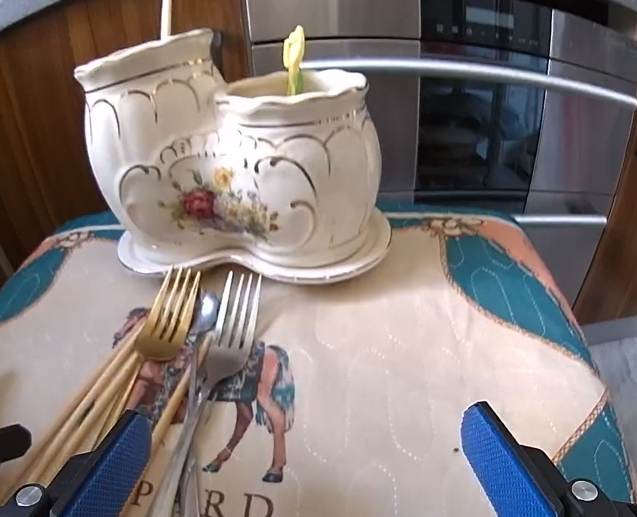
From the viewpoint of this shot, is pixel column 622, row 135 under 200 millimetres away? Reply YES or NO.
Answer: NO.
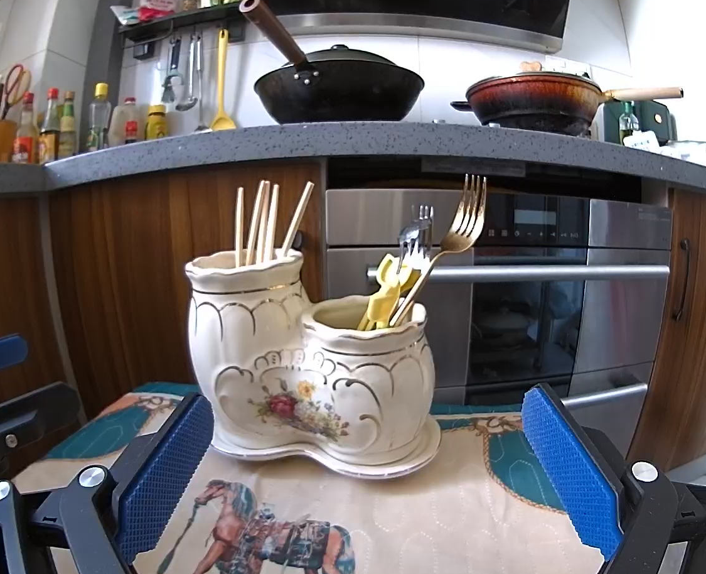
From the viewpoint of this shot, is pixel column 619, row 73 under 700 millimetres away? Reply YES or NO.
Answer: NO.
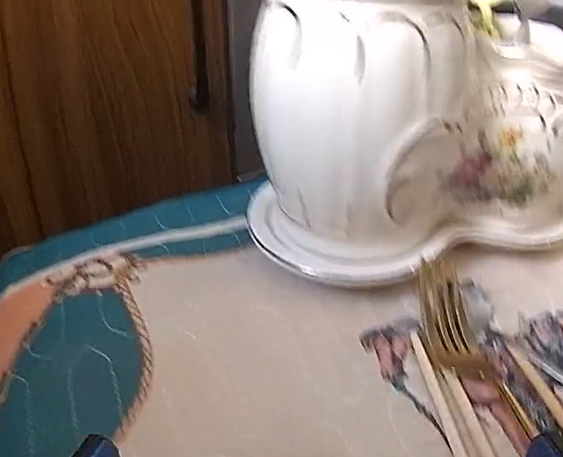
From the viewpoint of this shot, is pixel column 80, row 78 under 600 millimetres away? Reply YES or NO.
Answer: YES.
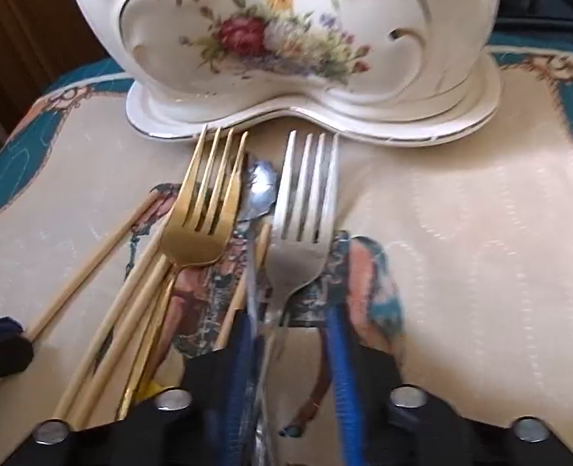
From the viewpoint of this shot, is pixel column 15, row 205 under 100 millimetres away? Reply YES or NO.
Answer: NO.
